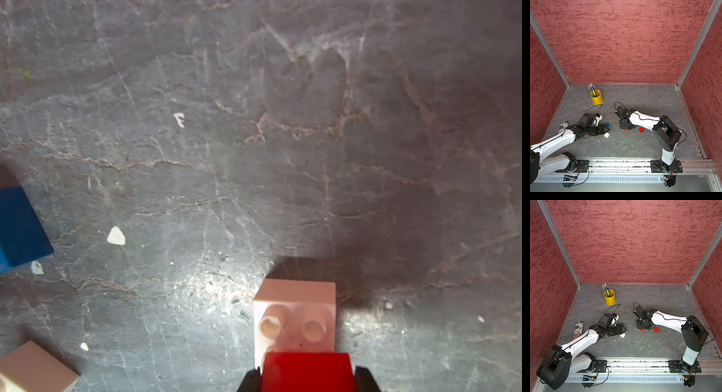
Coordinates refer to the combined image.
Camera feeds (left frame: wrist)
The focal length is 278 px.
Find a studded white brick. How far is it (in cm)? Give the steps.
Location: (296, 314)
Opposite edges: (254, 324), (335, 321)
Span in the image = √((335 - 254)² + (324 - 321)²) = 81 px
Actual span ≈ 3.1 cm
Distance = focal length · actual span / span in the image = 278 · 3.1 / 81 = 10.6 cm
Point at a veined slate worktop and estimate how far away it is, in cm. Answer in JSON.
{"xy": [423, 117], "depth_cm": 10.2}
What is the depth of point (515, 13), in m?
0.092
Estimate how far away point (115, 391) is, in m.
0.150
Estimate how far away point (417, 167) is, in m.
0.106
